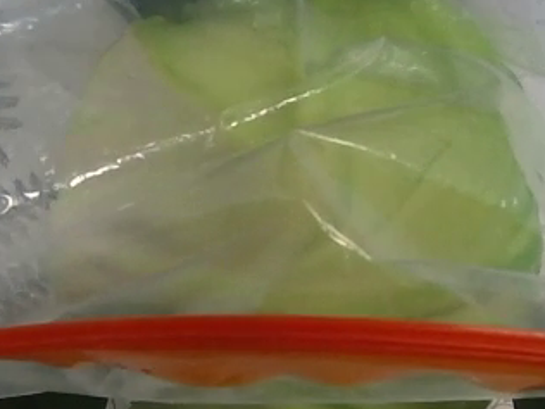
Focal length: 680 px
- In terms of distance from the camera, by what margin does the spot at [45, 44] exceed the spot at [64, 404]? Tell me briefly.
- About 5.3 cm.
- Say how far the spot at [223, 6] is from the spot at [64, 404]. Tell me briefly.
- Roughly 8.2 cm.
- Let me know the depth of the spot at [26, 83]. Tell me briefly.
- It's about 17.0 cm away.
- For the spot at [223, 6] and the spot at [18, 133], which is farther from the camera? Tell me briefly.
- The spot at [18, 133] is more distant.
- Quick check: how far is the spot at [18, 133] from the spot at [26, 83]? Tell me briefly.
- Around 1.3 cm.
